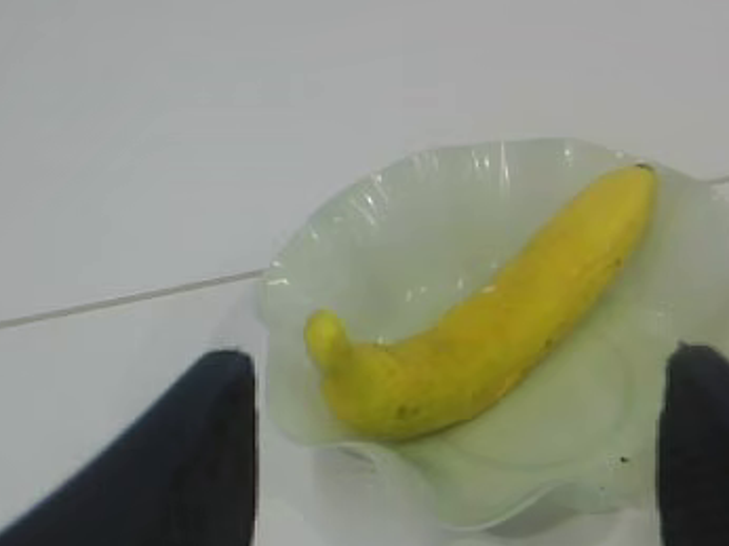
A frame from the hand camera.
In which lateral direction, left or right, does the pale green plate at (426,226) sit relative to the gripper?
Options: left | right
left

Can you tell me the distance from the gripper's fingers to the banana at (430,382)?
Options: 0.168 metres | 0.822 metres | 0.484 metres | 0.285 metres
0.285 metres

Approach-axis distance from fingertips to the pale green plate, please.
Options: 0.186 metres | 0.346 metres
0.346 metres

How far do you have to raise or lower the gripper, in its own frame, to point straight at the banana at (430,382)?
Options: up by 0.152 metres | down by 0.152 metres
down by 0.152 metres

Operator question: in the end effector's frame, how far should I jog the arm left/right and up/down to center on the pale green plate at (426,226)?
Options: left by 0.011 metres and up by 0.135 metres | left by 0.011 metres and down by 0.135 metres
left by 0.011 metres and down by 0.135 metres

